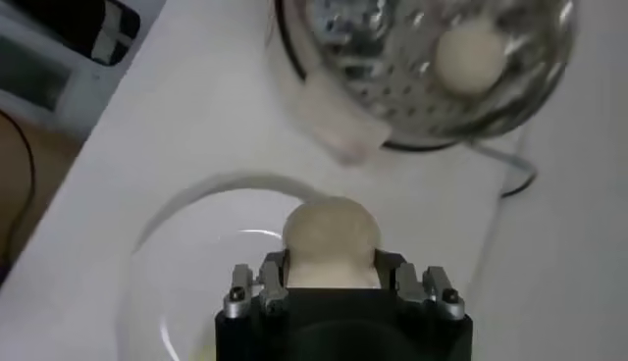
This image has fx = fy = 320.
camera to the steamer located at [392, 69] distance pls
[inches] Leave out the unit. 13.3
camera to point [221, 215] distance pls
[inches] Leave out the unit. 16.0
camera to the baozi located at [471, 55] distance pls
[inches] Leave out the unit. 12.5
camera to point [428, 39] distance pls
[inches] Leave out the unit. 13.8
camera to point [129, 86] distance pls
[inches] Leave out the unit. 15.8
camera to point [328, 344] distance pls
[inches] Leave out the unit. 4.9
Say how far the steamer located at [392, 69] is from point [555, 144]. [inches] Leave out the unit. 15.1
